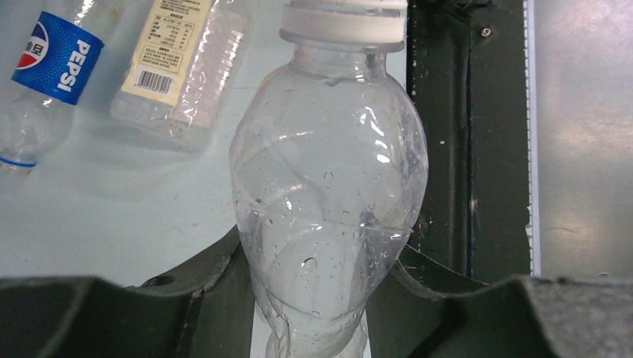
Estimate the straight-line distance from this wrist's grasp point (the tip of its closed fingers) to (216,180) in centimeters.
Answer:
22.5

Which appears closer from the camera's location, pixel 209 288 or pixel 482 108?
pixel 209 288

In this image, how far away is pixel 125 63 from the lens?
0.37m

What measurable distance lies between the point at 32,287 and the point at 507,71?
0.40 meters

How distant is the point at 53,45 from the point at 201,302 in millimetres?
383

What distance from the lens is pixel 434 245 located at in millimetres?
325

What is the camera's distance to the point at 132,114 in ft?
0.91

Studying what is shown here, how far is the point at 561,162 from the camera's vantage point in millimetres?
327

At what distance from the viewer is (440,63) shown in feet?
1.13

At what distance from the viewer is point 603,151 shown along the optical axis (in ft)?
1.07

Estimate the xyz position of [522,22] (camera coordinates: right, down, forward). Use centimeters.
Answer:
(22.1, -17.0, 34.3)

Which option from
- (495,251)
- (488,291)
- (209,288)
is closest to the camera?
(488,291)

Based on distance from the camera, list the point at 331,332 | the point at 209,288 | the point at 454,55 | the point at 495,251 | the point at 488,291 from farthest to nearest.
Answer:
the point at 454,55, the point at 495,251, the point at 331,332, the point at 209,288, the point at 488,291

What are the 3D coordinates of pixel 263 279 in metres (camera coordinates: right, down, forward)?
(-0.015, 0.027, 0.087)

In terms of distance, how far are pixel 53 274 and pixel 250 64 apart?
312 millimetres

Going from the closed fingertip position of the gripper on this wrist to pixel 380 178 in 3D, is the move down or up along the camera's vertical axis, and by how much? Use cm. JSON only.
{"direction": "up", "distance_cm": 1.8}

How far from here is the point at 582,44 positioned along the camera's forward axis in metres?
0.34

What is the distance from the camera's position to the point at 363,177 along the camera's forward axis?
78mm

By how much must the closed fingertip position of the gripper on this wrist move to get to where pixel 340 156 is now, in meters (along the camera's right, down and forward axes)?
(0.008, -0.023, -0.072)

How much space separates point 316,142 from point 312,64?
0.02 m

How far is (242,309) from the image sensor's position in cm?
9.1

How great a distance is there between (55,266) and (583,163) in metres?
0.57

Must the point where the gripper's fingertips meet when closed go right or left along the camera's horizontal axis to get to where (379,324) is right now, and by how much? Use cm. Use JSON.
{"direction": "right", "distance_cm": 2.0}

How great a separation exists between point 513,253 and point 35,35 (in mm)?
523

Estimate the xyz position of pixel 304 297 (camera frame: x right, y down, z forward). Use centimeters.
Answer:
(-0.4, 3.1, 8.3)

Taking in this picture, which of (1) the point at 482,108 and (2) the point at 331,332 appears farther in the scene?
(1) the point at 482,108
